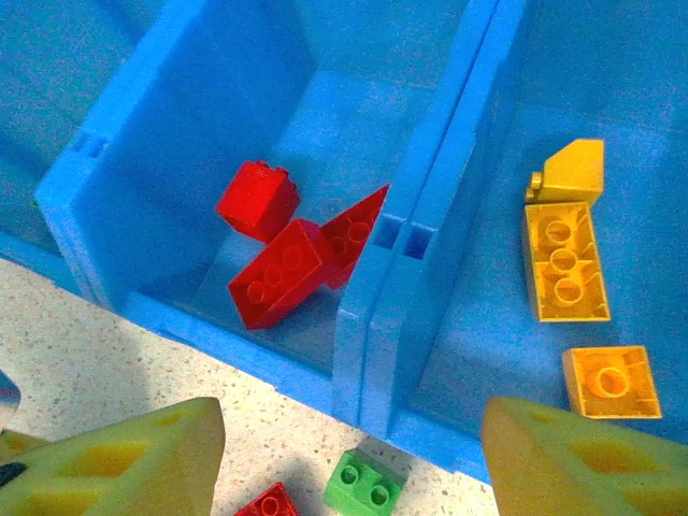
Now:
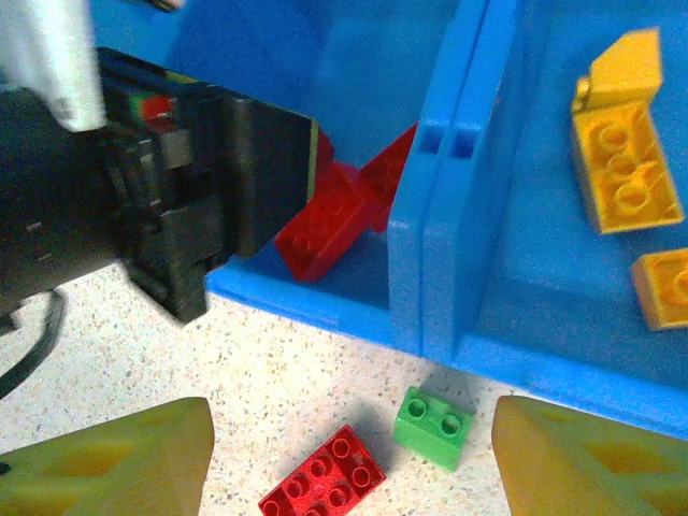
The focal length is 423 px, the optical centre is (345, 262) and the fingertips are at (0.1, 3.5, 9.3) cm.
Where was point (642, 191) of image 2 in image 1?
[578, 287]
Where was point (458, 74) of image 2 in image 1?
[420, 175]
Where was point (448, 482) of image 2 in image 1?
out of view
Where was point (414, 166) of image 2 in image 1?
[369, 255]
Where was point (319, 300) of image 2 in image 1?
[266, 356]
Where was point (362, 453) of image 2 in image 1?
[291, 512]
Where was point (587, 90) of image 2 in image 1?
[539, 184]
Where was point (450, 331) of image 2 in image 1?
[387, 413]
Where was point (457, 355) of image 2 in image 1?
[392, 433]
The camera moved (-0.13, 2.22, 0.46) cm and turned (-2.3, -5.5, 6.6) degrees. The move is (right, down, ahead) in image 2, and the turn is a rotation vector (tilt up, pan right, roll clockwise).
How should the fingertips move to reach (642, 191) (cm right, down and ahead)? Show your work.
Match in image 1: (578, 287)
Lens distortion: small
With the camera's turn undone = (578, 287) rotated by (2.3, 5.5, -6.6) degrees = (634, 240)
Disparity in y = 240 − 191 = 49 px
Pixels from centre = 240 − 262 = -22 px
Depth = (focal length × move down − pixels from centre × move ahead) ÷ disparity = (423 × 2.22 − (-22) × 0.46) ÷ 49 = (939.06 − (-10.12)) ÷ 49 = 949.18 ÷ 49 = 19.4 cm
Right of the camera ≈ 13.8 cm
Down from the camera ≈ -3.3 cm
Offset = (right, down, depth) − fingertips = (13.8, -3.3, 19.4) − (0.1, 3.5, 9.3) = (13.7, -6.8, 10.1) cm
Between the fingers? no
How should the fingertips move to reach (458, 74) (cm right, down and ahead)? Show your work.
Match in image 1: (420, 175)
Lens distortion: small
With the camera's turn undone = (420, 175) rotated by (2.3, 5.5, -6.6) degrees = (452, 144)
Disparity in y = 144 − 74 = 70 px
Pixels from centre = 144 − 262 = -118 px
Depth = (focal length × move down − pixels from centre × move ahead) ÷ disparity = (423 × 2.22 − (-118) × 0.46) ÷ 70 = (939.06 − (-54.28)) ÷ 70 = 993.34 ÷ 70 = 14.2 cm
Right of the camera = (x − centre x) × depth ÷ focal length = (458 − 345) × 14.2 ÷ 423 = 3.8 cm
Down from the camera = (y − centre y) × depth ÷ focal length = (74 − 262) × 14.2 ÷ 423 = -6.3 cm
Offset = (right, down, depth) − fingertips = (3.8, -6.3, 14.2) − (0.1, 3.5, 9.3) = (3.7, -9.8, 4.9) cm
Between the fingers? no
